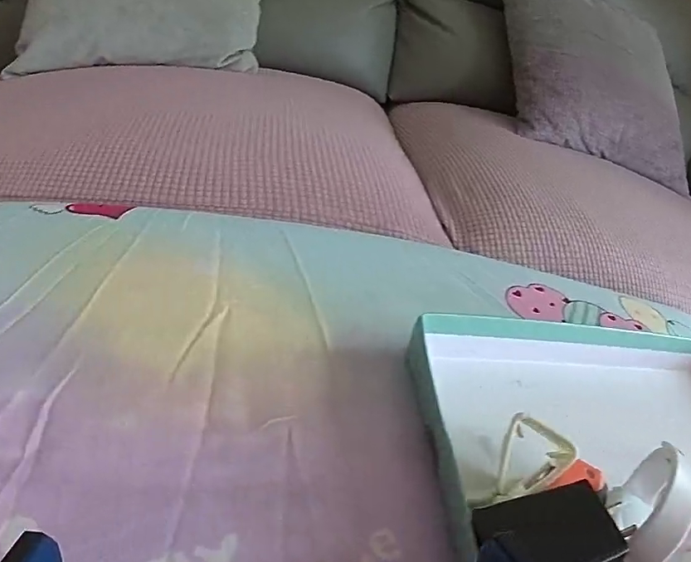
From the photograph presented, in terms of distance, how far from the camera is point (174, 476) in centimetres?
19.2

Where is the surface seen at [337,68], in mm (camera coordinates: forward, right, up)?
(860, -3, 382)

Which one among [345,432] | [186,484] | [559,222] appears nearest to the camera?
[186,484]

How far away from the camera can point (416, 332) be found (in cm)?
26.1

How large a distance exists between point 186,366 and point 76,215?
0.177 meters

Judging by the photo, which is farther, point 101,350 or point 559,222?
point 559,222

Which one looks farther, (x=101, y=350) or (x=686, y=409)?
(x=686, y=409)

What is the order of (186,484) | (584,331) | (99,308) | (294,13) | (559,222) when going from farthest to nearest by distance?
(294,13) → (559,222) → (584,331) → (99,308) → (186,484)

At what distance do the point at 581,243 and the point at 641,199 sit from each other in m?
0.280

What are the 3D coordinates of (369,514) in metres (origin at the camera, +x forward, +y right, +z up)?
(0.199, 0.012, -0.097)

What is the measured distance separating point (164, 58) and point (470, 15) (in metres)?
0.555

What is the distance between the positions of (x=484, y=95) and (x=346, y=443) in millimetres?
807

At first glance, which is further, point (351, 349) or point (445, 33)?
point (445, 33)

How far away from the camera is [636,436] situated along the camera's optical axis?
10.48 inches

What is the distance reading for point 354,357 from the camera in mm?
273

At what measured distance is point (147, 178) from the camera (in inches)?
16.33

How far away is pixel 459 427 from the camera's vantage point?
24.4cm

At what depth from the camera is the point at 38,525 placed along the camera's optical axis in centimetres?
15.8

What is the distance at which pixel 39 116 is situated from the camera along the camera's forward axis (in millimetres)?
498

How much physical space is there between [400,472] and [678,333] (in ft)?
1.063

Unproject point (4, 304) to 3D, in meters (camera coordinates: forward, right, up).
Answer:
(0.246, -0.193, -0.005)

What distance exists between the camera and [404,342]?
11.45 inches

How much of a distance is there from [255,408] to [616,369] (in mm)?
243
